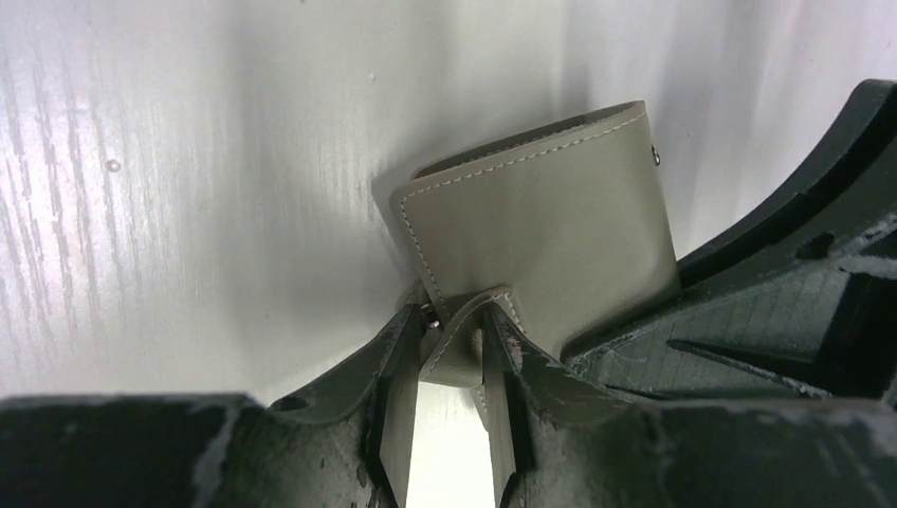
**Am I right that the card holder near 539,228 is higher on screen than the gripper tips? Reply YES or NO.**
YES.

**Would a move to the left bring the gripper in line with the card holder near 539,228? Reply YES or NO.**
NO

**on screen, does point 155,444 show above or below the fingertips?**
Below.

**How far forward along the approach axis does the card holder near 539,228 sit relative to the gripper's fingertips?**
Approx. 1.1 cm.

